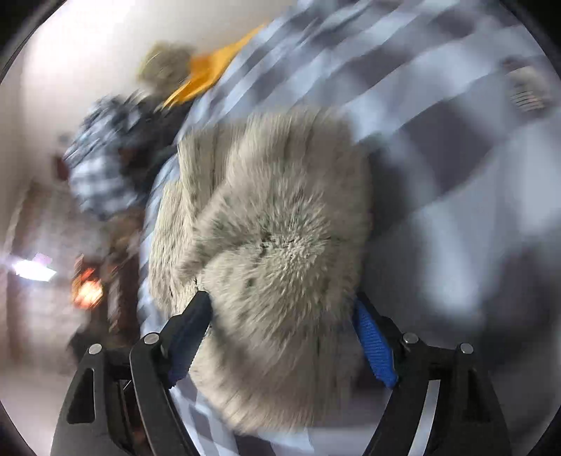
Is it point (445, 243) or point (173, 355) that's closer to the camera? Point (173, 355), by the look of it.
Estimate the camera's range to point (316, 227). Its depth is about 10.5cm.
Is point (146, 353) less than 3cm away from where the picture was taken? nope
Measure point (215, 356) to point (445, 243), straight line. I'd say 14.2cm.
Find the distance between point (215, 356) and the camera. The depth is 10.2cm.
